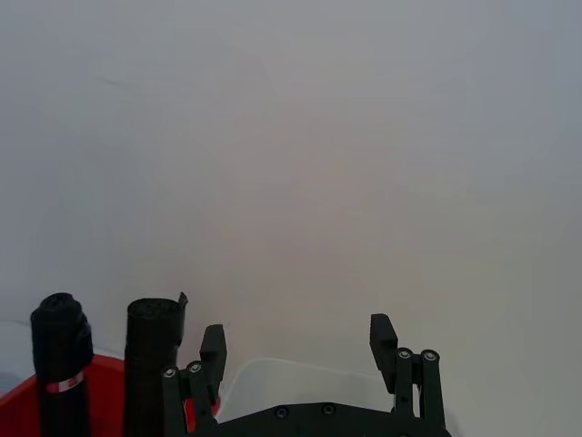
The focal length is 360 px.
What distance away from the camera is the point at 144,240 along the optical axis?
43.9 centimetres

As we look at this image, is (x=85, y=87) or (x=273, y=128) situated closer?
(x=273, y=128)

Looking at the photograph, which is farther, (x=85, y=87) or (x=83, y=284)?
(x=83, y=284)

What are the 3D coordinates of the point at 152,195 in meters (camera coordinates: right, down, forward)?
(-0.161, -0.028, 0.422)

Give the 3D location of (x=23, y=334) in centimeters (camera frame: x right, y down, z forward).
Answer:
(-37.4, 16.3, 50.0)

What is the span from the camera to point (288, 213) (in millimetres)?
387

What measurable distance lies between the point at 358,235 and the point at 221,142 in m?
0.177

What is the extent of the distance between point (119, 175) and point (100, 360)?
0.208m

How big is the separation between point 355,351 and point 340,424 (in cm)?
31.8

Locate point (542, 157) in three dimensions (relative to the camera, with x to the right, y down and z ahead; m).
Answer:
(0.227, -0.056, 0.318)

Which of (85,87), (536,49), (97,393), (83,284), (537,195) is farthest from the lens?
(83,284)

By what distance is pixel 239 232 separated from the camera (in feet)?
1.333

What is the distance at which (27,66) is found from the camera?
42.3 centimetres

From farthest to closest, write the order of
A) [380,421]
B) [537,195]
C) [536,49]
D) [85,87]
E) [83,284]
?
[83,284], [85,87], [537,195], [536,49], [380,421]

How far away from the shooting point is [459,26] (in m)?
0.310

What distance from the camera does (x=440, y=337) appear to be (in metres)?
0.378

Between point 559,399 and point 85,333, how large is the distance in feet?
1.519

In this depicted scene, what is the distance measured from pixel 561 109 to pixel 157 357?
409 millimetres

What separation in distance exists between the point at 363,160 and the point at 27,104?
410 millimetres

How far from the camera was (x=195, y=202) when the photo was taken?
0.411 metres

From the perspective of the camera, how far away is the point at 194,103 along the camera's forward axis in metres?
0.385

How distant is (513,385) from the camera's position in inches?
14.61

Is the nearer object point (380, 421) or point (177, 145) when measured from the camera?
point (380, 421)
